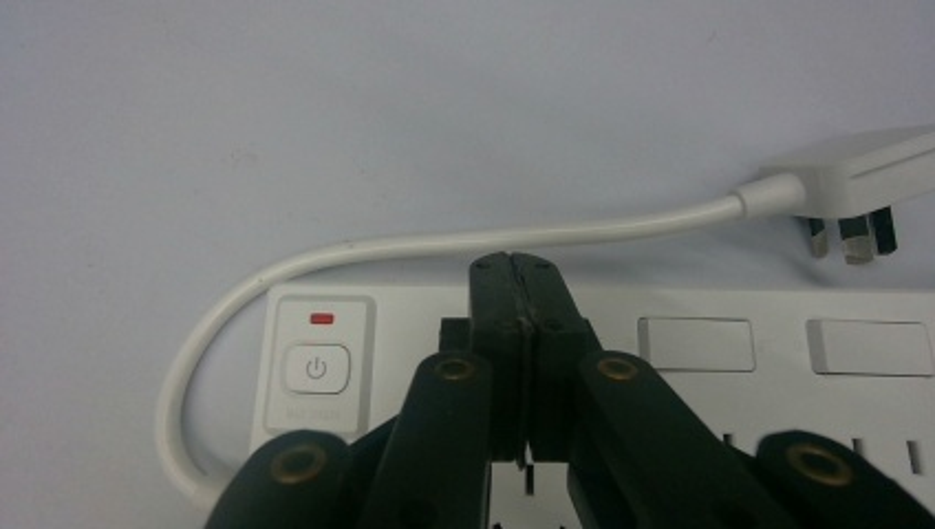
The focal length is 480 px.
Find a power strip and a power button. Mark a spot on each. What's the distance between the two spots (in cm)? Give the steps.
Power strip: pixel (777, 358), depth ≈ 11.9 cm
Power button: pixel (316, 362), depth ≈ 12.8 cm
Difference in the image plane ≈ 11.8 cm
Depth difference = 12.8 - 11.9 = 0.9 cm
Total distance = √(difference in the image plane² + depth difference²) = √(11.8² + 0.9²) = 11.8 cm
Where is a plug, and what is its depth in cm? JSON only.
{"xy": [861, 170], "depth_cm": 12.2}
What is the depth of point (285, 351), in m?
0.130
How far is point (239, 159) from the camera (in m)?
0.175
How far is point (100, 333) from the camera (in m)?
0.164
